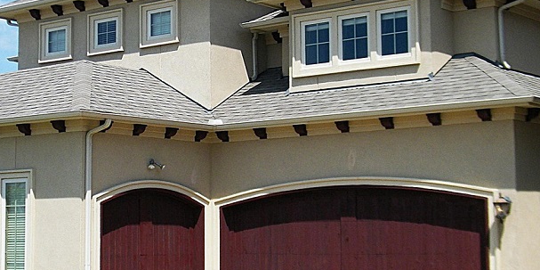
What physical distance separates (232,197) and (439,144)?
459 cm

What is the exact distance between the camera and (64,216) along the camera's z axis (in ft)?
60.8

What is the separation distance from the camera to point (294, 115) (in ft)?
62.5

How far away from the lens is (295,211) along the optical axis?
771 inches

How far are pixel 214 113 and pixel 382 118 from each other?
13.5 feet

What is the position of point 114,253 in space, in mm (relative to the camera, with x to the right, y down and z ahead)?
(-2941, 2235, 18857)

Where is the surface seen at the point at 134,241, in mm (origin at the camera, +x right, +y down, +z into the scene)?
(-2614, 2064, 19302)

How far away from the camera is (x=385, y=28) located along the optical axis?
19.4 meters

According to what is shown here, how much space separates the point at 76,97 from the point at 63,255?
2.94m

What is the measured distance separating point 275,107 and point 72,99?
4023 millimetres

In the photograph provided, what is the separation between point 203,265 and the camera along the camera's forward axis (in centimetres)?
2045

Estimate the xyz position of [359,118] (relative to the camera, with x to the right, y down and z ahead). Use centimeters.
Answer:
(165, -29, 1845)

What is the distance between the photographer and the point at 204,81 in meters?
21.5

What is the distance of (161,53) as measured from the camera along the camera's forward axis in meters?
22.3

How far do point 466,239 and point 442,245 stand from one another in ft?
1.54

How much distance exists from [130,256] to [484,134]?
7028mm

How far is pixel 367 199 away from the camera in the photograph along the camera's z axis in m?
18.7

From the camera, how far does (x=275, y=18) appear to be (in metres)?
21.5
